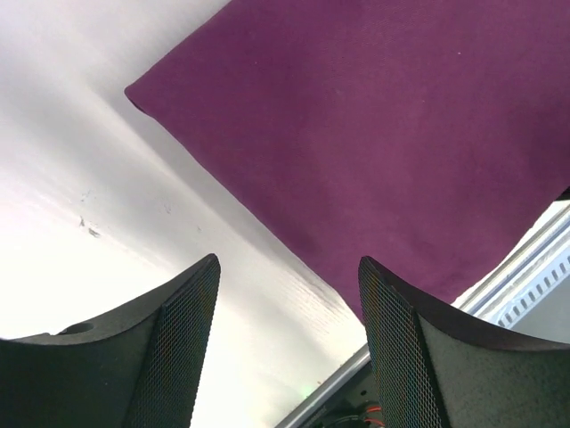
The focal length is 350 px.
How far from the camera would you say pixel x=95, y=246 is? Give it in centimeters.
Roughly 20.3 centimeters.
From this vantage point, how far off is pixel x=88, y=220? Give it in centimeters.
Close to 19.6 centimeters.
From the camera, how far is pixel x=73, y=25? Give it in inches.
6.3 inches from the camera.
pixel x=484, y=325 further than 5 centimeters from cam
Yes.
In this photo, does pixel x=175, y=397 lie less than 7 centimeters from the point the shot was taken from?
No.
